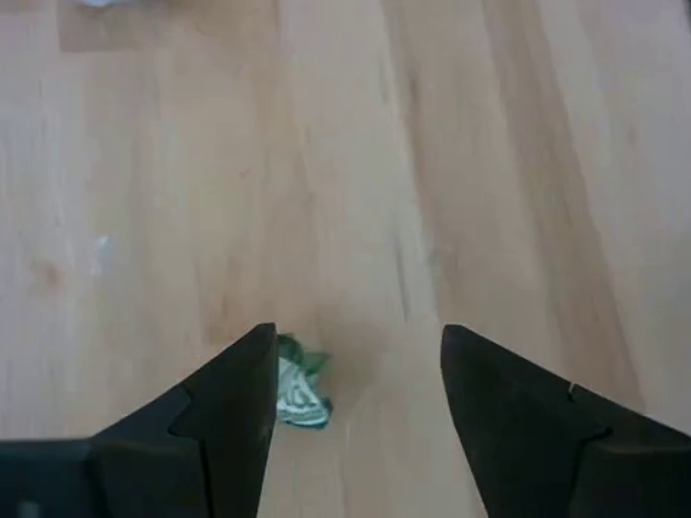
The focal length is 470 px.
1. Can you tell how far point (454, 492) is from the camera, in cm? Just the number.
17.1
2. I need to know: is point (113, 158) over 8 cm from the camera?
yes
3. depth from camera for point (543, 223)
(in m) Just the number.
0.187
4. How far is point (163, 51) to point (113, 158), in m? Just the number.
0.049
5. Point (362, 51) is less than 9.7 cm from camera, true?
no
